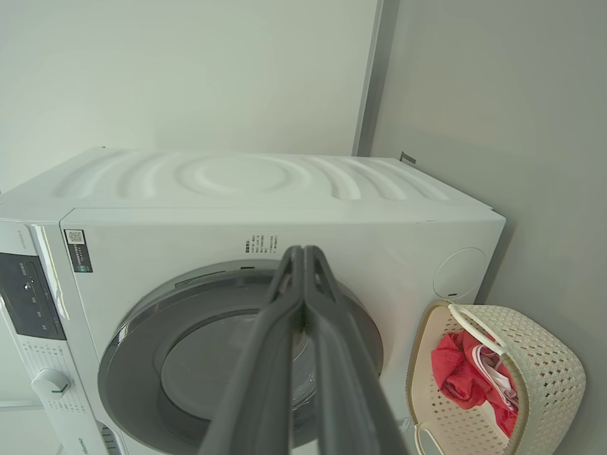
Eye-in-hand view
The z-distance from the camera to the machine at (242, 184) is 586 millimeters.
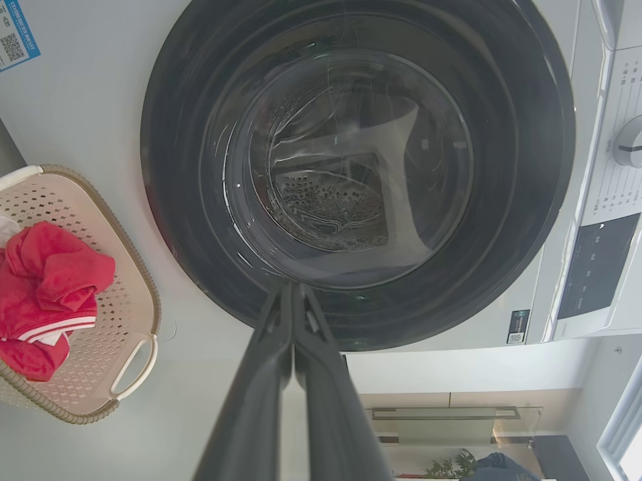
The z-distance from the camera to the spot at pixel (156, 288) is 493 millimeters.
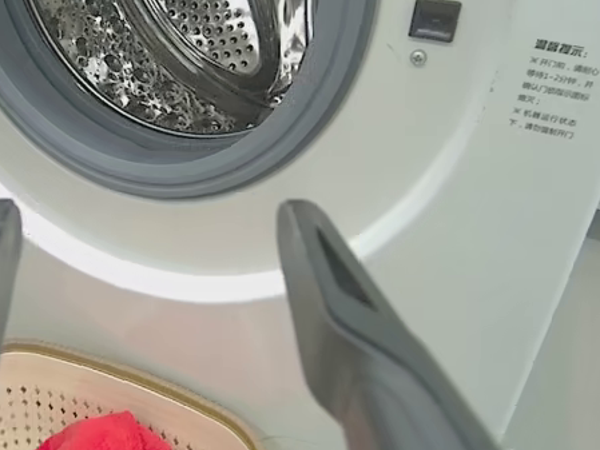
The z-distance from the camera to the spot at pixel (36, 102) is 484 millimeters.
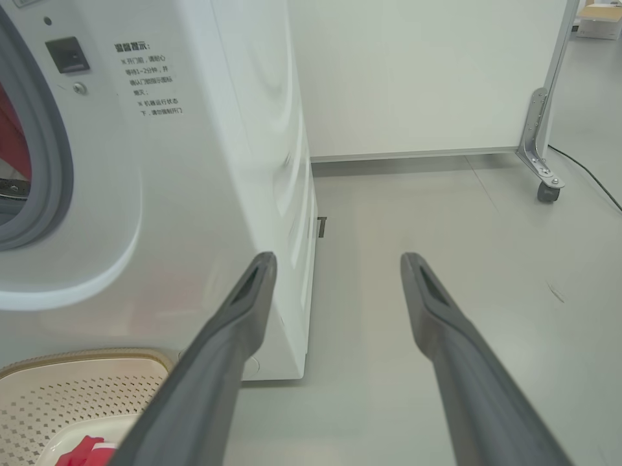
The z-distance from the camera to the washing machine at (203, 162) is 252 millimeters.
